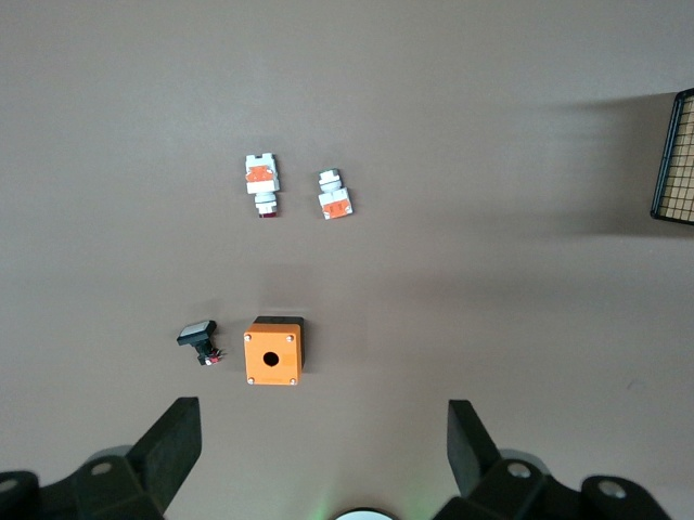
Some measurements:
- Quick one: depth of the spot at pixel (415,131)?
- about 21.6 in
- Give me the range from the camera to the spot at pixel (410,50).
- about 20.7 in
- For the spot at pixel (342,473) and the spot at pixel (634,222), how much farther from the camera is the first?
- about 4.8 in
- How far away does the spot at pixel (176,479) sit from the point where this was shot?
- about 5.1 in
